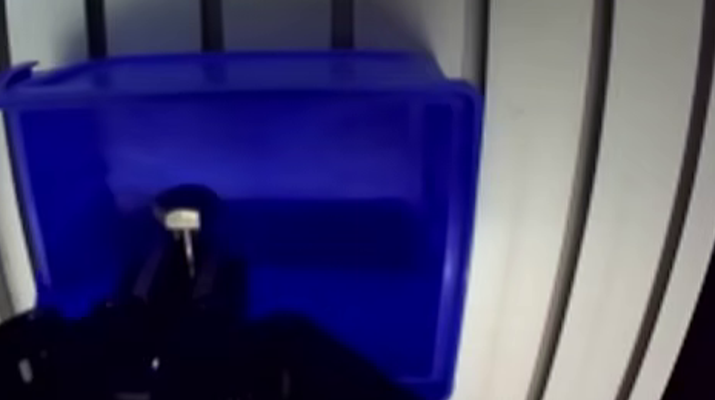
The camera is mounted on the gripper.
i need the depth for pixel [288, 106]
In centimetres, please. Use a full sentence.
From where the picture was taken, pixel [288, 106] is about 22.0 centimetres away.

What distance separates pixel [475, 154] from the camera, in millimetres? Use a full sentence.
Seen from the camera, pixel [475, 154] lies at a depth of 149 millimetres.

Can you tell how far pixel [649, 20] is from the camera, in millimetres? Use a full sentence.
From the viewpoint of this photo, pixel [649, 20] is 203 millimetres away.

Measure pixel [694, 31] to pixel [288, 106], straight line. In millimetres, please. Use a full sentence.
The 3D distance between pixel [694, 31] and pixel [288, 106] comes to 167 millimetres.

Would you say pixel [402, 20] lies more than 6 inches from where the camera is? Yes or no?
Yes.

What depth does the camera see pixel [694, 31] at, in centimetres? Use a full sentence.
The distance between the lens and pixel [694, 31] is 20.3 centimetres.

